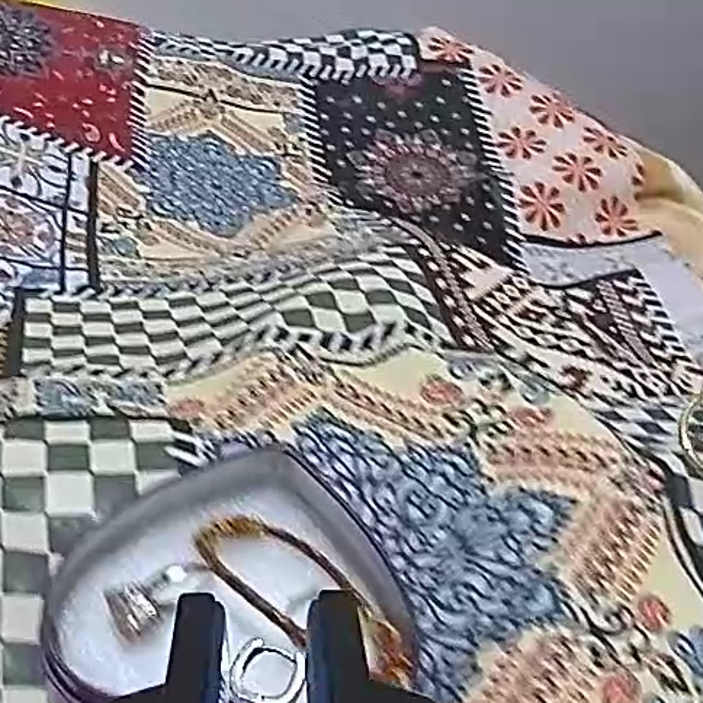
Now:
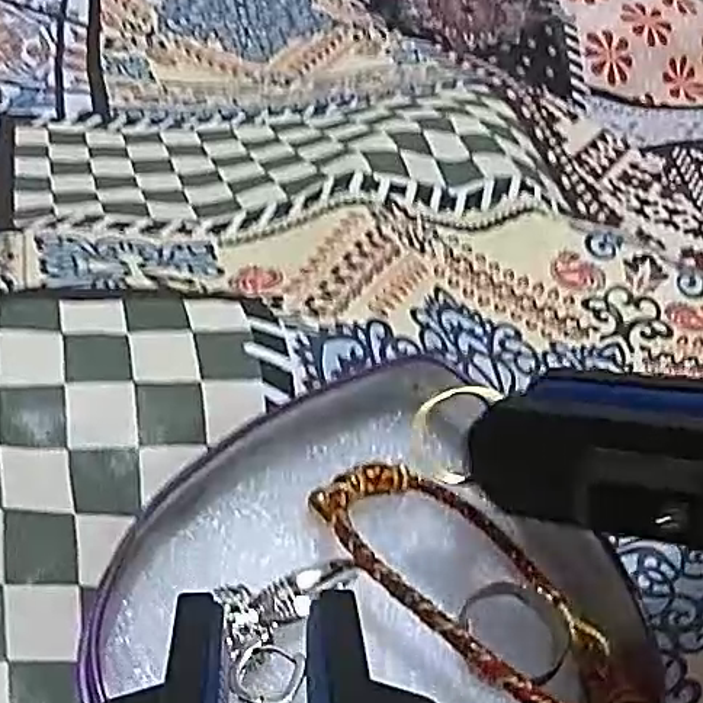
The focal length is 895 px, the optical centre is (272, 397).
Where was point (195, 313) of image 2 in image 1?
[136, 429]
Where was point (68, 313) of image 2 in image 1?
[51, 429]
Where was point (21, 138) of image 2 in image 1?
[30, 308]
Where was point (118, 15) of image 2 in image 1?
[112, 202]
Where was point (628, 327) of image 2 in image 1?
[477, 429]
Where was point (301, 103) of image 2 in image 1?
[253, 272]
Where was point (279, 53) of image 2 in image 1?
[245, 228]
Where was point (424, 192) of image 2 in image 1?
[327, 338]
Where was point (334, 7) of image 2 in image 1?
[298, 183]
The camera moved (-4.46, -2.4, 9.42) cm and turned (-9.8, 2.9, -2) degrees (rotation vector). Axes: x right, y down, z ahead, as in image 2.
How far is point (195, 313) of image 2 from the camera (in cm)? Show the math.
In image 1: (136, 429)
Lens distortion: small
Without the rotation = (136, 429) rotated by (9.8, -2.9, 2) degrees = (89, 269)
Disparity in x = 89 - 195 = -106 px
Pixels from centre = 89 - 272 = -183 px
Depth = (focal length · move right - pixels from centre · move ahead) / disparity = (895 · (-4.46) - (-183) · 9.42) / (-106) = (-3991.7 - (-1723.86)) / (-106) = -2267.84 / (-106) = 21.4 cm
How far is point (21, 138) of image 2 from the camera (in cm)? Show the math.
In image 1: (30, 308)
Lens distortion: too large to triangulate
Depth ≈ 32.4 cm
